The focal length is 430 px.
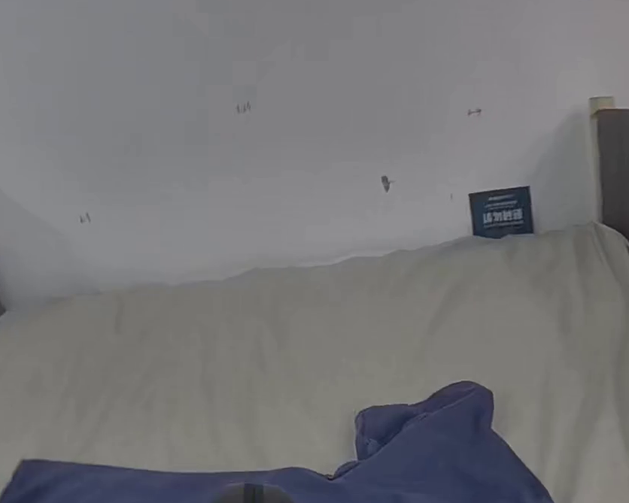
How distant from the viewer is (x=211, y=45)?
1.098 metres

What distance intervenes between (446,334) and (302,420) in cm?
27.2

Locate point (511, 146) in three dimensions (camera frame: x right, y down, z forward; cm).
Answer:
(53.5, -29.0, 107.6)

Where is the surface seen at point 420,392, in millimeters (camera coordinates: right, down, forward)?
(137, 174, 512)

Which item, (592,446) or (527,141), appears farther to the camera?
(527,141)

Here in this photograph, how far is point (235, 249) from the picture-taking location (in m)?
1.258

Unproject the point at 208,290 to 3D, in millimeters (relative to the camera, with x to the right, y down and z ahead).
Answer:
(-270, 99, 1068)

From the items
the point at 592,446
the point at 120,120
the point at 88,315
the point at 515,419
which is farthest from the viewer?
the point at 120,120

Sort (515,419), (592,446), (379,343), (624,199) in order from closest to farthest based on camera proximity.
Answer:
(592,446)
(515,419)
(379,343)
(624,199)

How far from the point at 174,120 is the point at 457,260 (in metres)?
0.860

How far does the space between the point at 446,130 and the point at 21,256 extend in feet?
5.047

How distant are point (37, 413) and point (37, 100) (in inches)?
43.83

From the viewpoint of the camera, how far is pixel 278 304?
885 millimetres

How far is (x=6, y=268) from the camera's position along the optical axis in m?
1.411

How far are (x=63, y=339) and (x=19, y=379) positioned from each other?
184 mm

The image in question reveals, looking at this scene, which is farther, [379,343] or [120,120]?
[120,120]

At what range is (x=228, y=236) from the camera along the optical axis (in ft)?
4.102

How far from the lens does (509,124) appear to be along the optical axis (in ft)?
3.480

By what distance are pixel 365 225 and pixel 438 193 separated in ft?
0.723

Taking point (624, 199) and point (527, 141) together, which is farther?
point (527, 141)

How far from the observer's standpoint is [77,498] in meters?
0.396

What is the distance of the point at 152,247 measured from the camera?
129.5 centimetres

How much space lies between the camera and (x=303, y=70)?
1093mm
